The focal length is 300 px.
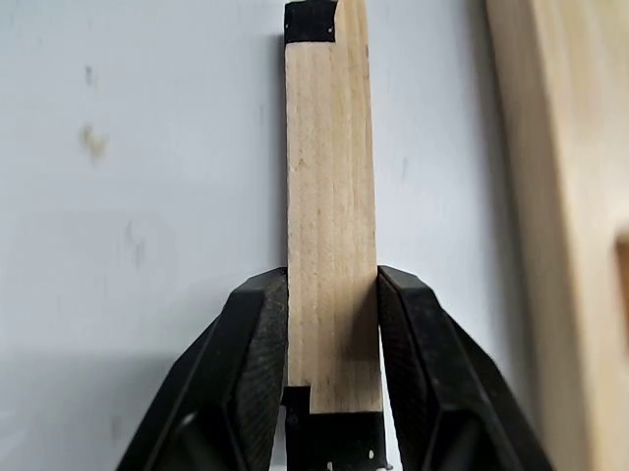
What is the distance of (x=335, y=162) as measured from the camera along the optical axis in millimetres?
93

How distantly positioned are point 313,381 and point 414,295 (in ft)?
0.128

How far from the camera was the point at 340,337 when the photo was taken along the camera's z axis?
0.285ft

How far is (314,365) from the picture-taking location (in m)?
0.086

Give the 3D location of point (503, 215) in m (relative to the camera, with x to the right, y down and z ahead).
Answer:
(0.069, -0.015, 0.114)

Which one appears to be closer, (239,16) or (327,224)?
(327,224)

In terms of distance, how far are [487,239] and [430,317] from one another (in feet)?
0.211

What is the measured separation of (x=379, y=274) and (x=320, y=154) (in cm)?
4.2

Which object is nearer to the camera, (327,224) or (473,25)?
(327,224)

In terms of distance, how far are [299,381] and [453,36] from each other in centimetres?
14.5

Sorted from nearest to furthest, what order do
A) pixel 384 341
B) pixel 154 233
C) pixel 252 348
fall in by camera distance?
pixel 252 348 → pixel 384 341 → pixel 154 233

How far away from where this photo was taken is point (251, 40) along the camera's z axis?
0.385 feet

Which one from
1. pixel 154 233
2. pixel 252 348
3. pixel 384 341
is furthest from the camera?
pixel 154 233

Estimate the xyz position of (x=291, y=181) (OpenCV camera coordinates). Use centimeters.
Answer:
(-1.0, -2.3, 9.3)

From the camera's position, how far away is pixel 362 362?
0.086 meters

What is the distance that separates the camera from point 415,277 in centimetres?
8.3

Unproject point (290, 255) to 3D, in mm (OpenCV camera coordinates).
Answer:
(-10, 0, 90)

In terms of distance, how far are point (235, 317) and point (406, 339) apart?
3.8cm

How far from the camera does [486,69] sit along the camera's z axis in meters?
0.121

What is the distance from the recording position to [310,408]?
0.085m

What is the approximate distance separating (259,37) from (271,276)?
9.7cm

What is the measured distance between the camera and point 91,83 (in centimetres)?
11.7

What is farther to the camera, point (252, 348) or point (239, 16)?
point (239, 16)
